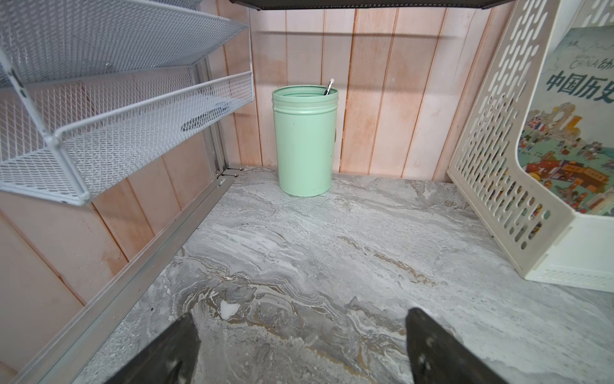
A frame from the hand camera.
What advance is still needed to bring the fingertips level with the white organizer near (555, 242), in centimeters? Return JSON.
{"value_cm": 11.2}
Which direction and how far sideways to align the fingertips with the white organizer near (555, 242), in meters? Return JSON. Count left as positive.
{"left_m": -0.258}
